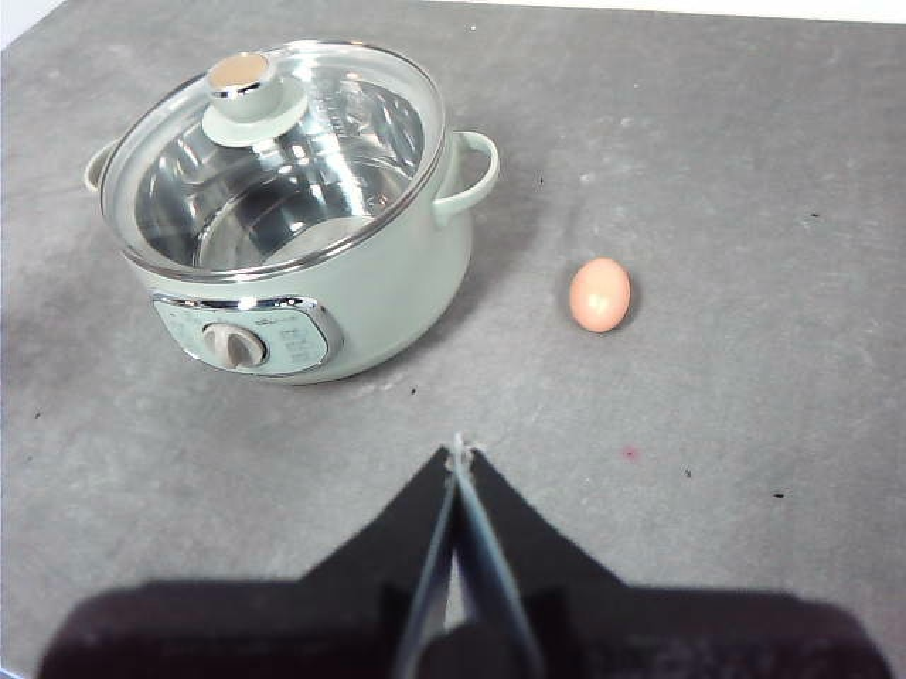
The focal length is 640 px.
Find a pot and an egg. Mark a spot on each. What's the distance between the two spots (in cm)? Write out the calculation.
Pot: pixel (289, 212), depth ≈ 53.6 cm
Egg: pixel (600, 294), depth ≈ 44.8 cm
Difference in the image plane ≈ 25.4 cm
Depth difference = 53.6 - 44.8 = 8.8 cm
Total distance = √(difference in the image plane² + depth difference²) = √(25.4² + 8.8²) = 26.9 cm
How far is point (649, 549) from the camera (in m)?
0.38
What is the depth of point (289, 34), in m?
0.78
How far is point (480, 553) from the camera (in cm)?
9.7
